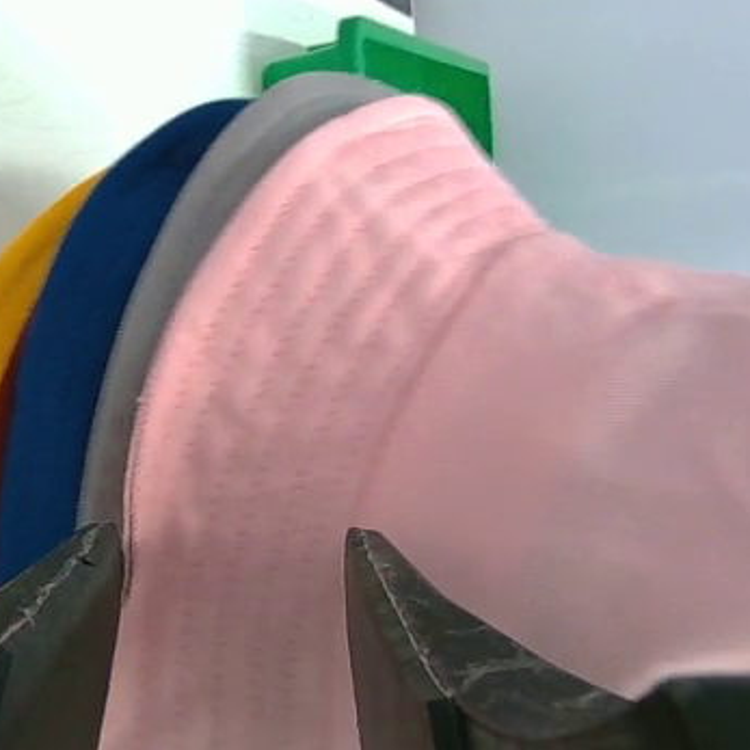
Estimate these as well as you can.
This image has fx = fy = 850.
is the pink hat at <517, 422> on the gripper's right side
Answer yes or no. yes
